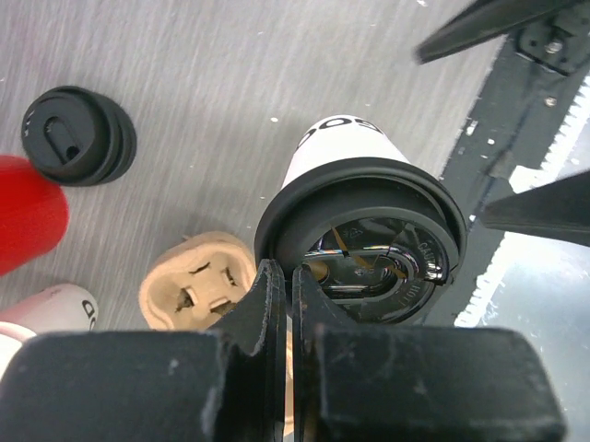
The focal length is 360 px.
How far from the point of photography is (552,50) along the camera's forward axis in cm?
37.3

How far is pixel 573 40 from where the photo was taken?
37.3cm

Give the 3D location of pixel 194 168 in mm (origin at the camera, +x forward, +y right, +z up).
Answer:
(368, -104, 55)

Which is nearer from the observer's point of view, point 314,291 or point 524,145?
point 314,291

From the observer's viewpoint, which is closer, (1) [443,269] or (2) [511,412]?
(2) [511,412]

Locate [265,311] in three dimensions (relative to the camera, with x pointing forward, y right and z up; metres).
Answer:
(0.091, -0.008, -0.022)

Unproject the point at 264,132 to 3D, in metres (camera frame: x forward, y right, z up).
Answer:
(0.368, -0.032, 0.092)

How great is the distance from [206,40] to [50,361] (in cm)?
36.8

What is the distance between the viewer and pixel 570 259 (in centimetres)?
43.7

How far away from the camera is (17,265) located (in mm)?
307

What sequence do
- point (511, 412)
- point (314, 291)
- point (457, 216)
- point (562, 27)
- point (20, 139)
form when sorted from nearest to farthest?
1. point (511, 412)
2. point (314, 291)
3. point (457, 216)
4. point (20, 139)
5. point (562, 27)

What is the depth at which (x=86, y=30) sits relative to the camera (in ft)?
1.083

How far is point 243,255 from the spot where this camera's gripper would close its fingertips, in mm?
166

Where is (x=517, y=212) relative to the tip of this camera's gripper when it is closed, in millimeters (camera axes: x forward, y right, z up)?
(28, 113, 23)

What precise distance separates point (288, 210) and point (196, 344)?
0.108 metres

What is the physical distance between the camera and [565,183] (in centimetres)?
17.5

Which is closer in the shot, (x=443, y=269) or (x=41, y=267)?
(x=443, y=269)

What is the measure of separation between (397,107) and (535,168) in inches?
6.97

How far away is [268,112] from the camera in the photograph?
364 mm

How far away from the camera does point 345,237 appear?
0.455ft

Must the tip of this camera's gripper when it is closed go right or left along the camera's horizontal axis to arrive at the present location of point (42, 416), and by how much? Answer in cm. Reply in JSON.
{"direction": "left", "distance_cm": 1.8}

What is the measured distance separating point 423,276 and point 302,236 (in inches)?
2.15

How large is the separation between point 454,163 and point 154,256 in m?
0.341

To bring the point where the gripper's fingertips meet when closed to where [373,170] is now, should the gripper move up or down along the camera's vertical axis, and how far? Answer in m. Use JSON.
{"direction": "up", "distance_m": 0.038}

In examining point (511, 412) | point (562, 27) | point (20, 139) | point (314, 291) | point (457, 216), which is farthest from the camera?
point (562, 27)

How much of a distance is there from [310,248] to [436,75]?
1.061 ft

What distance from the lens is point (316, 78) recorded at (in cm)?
36.2
